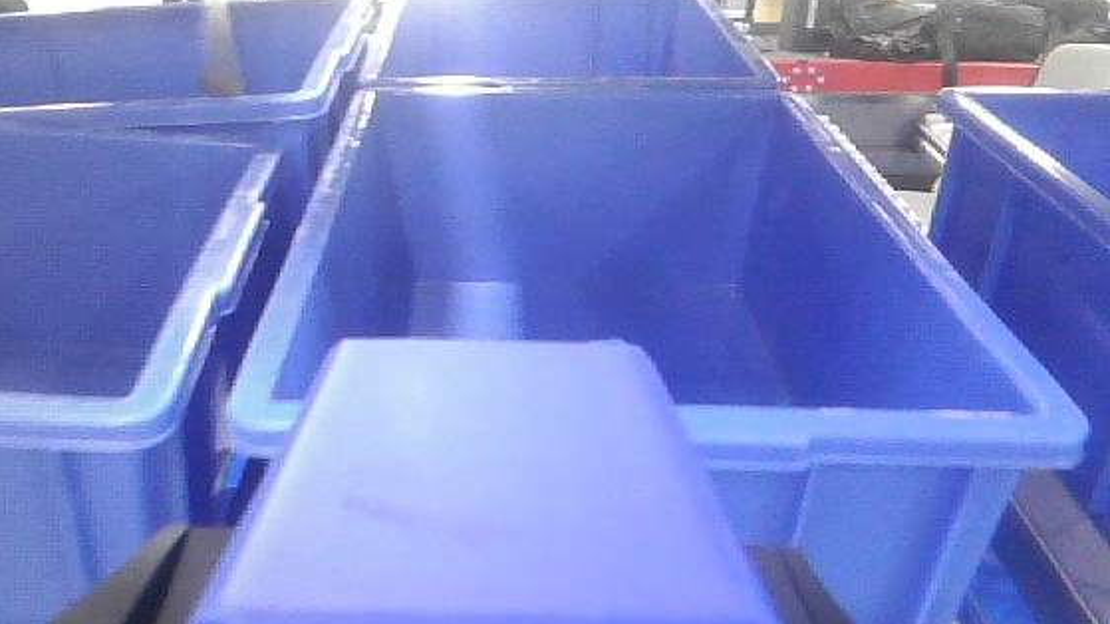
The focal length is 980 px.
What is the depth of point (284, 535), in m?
0.082
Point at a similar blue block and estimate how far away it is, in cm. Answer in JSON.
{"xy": [1023, 195], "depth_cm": 64.7}
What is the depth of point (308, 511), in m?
0.085
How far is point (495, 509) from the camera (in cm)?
8.6
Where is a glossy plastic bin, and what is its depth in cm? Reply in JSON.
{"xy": [864, 414], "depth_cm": 40.0}
